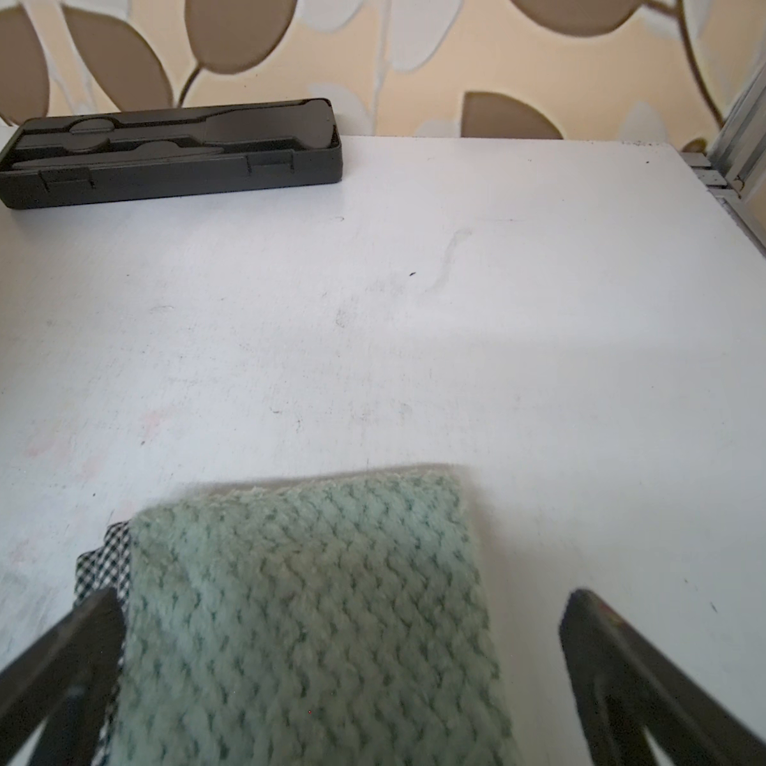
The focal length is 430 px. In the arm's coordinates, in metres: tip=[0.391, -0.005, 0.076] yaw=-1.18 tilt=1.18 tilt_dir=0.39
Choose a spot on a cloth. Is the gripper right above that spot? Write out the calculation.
Cloth: at (302, 582)
Going straight down, the gripper lands at: (338, 665)
Error right in the picture: about -0.013 m
Error up in the picture: about 0.021 m
Picture right, in the arm's axes = (cos(yaw), sin(yaw)) = (cos(-1.18), sin(-1.18)) = (0.381, -0.925)
Picture up, in the arm's axes = (-sin(yaw), cos(yaw)) = (0.925, 0.381)
Move = error right * picture right + error up * picture up = -0.013 * (0.381, -0.925) + 0.021 * (0.925, 0.381) = (0.014, 0.020) m
Goal = tip + move = (0.391, -0.005) + (0.014, 0.020) = (0.405, 0.015) m
Length of the move = sqrt(0.014^2 + 0.020^2) = 0.024 m
Lined up (within 0.02 m)? 0.024 >= 0.02, so no
